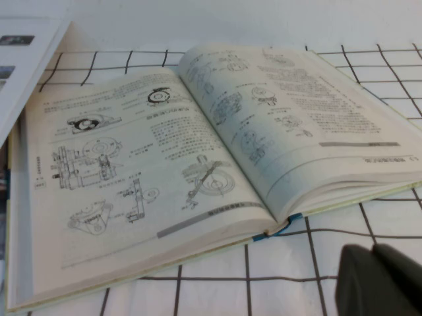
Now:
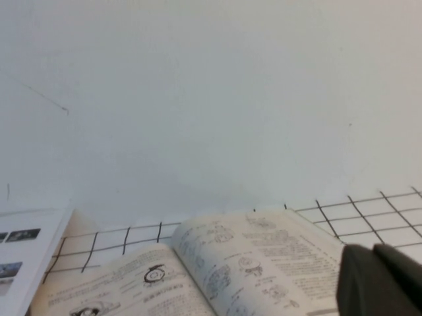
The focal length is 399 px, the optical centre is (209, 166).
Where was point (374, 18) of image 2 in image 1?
out of view
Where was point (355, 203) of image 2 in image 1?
[384, 52]
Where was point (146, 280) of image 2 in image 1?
[149, 100]
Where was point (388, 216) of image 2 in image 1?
[417, 69]
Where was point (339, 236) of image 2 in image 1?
[361, 82]
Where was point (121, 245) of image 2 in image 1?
[123, 67]
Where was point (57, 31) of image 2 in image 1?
out of view
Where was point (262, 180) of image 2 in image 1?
[287, 13]
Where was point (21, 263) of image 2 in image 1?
[14, 66]
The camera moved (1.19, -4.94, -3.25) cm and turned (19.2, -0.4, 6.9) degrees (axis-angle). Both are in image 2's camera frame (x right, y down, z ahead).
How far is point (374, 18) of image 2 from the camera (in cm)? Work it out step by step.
Same point in image 1: out of view, so can't triangulate
Estimated depth ≈ 51.5 cm
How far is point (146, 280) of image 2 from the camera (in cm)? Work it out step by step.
Same point in image 1: (149, 100)
Lens distortion: small
Corrected for the turn = (149, 100) rotated by (-19.2, 0.4, -6.9) degrees = (152, 242)
Parallax in y = 242 - 280 = -38 px
Pixels from centre = 242 - 166 = 76 px
Depth = (focal length × move down - pixels from centre × move ahead) / parallax = (399 × (-4.94) - 76 × (-3.25)) / (-38) = (-1971.06 - (-247)) / (-38) = -1724.06 / (-38) = 45.4 cm
